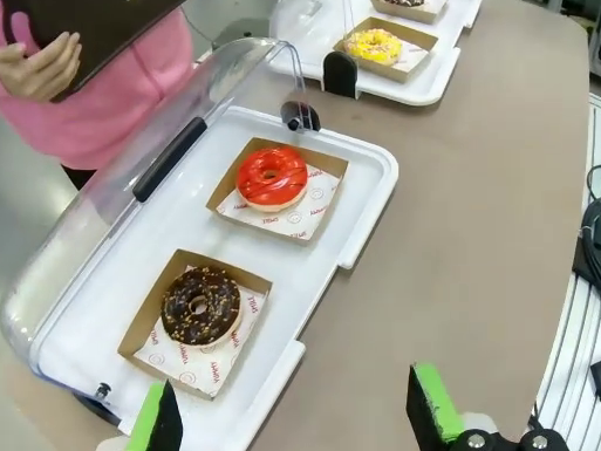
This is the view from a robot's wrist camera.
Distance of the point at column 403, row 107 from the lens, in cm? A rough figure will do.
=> 63 centimetres, roughly.
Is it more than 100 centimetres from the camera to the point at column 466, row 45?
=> nope
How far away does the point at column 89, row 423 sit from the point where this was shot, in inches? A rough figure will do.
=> About 16 inches from the camera.
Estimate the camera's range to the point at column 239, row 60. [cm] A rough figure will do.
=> Estimated at 43 centimetres.
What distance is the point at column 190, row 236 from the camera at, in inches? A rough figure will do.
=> Approximately 21 inches.
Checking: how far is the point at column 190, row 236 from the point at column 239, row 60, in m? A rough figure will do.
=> Straight line: 0.23 metres.
